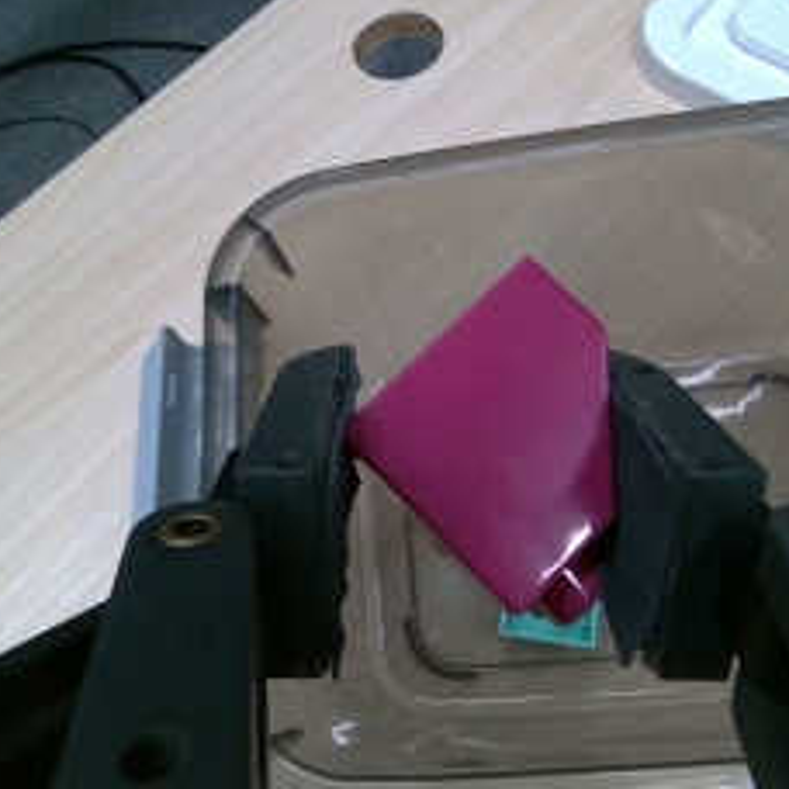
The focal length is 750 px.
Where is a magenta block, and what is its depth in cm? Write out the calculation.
Location: (479, 434)
Opposite edges: (434, 343), (608, 521)
Size in pixels = √((608 - 434)² + (521 - 343)²) = 249 px
Physical size ≈ 3.2 cm
Depth = focal length · physical size / size in pixels = 750 · 3.2 / 249 = 9.6 cm
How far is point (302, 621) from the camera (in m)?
0.079
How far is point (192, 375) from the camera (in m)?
0.220
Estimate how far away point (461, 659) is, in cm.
27.6
